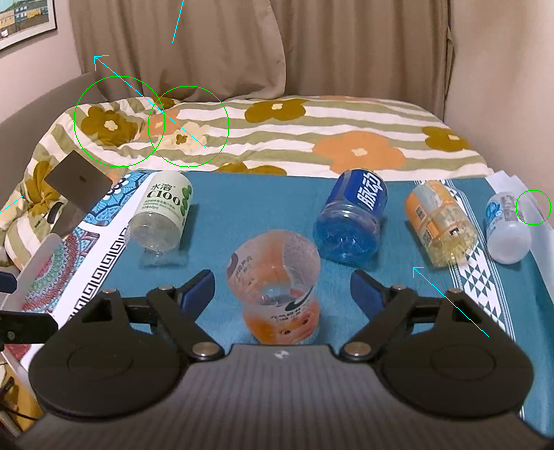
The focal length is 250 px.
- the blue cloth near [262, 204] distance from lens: 33.6 cm
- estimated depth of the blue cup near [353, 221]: 22.2 cm
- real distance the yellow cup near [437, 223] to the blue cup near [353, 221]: 8.9 cm
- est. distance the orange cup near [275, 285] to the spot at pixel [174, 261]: 18.9 cm
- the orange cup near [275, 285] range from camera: 12.6 cm
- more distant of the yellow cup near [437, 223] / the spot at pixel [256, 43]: the spot at pixel [256, 43]
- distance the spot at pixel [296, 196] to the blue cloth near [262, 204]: 4.6 cm
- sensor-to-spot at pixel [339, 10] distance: 99.2 cm
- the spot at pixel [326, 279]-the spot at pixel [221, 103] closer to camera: the spot at pixel [326, 279]
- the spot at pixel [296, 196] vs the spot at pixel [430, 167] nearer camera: the spot at pixel [296, 196]
